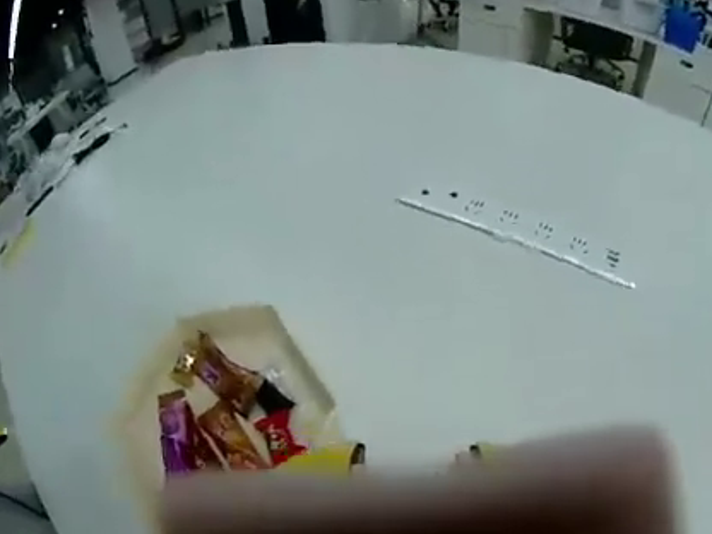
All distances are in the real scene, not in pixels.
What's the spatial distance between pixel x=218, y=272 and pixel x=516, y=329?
12.4 in
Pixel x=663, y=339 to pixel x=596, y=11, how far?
79.2 in
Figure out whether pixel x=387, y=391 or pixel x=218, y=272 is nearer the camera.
pixel x=387, y=391
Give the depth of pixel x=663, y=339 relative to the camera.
9.4 in
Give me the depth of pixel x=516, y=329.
11.2 in
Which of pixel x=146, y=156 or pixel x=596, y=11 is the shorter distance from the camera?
pixel x=146, y=156
